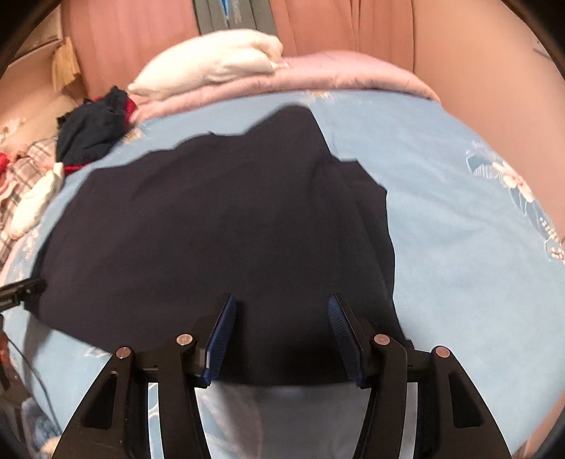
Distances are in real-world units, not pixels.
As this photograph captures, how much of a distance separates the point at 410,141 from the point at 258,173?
0.261 metres

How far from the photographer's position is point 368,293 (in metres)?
0.130

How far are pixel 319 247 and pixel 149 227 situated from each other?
166mm

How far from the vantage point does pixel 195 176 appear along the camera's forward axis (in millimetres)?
224

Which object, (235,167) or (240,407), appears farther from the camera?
(235,167)

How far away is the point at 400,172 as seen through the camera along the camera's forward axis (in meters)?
0.232

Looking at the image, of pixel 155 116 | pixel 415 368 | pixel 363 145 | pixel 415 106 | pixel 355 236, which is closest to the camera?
pixel 415 368

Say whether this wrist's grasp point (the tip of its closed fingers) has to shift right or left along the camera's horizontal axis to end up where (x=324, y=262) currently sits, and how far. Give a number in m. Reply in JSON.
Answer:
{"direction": "right", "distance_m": 0.028}

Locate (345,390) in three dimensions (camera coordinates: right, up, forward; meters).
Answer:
(0.040, -0.094, 0.112)

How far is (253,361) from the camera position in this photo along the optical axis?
0.121 meters

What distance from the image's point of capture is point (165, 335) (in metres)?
0.135

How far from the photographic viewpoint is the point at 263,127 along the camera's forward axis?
0.260 m

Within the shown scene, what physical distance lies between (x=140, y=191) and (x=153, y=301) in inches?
6.42

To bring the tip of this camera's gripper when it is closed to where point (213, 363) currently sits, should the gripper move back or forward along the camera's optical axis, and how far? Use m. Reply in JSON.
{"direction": "back", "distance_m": 0.058}

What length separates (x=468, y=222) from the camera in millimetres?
176

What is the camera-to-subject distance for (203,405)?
11.3 centimetres

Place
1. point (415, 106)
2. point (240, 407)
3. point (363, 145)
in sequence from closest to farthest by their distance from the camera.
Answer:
point (240, 407) < point (363, 145) < point (415, 106)

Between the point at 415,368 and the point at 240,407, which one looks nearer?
the point at 415,368

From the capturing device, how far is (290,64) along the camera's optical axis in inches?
21.91

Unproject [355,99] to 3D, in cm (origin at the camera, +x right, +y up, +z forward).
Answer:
(17.7, 34.9, 42.4)

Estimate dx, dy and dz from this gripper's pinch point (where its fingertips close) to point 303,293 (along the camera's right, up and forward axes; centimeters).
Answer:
(1.2, 0.4, 0.8)

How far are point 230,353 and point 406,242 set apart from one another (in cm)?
16.8

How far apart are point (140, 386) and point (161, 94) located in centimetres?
79.8

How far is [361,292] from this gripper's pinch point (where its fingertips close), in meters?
0.050

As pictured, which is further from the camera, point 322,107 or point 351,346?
point 322,107

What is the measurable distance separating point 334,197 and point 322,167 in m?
0.043

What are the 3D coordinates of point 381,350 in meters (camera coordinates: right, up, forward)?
(0.037, -0.040, 0.069)
